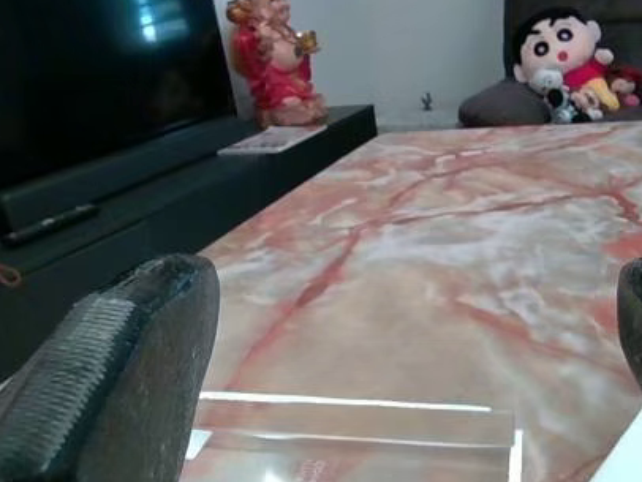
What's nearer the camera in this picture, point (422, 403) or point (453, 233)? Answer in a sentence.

The nearer one is point (422, 403).

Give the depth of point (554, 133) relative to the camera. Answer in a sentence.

I'd say 80.6 centimetres.

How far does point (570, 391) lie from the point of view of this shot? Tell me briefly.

Somewhere near 31.1 centimetres.

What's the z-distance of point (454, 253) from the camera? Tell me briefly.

Roughly 49.1 centimetres from the viewpoint.

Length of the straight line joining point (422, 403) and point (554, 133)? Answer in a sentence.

The distance is about 58.8 centimetres.

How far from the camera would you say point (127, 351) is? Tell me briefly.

6.9 centimetres or so.

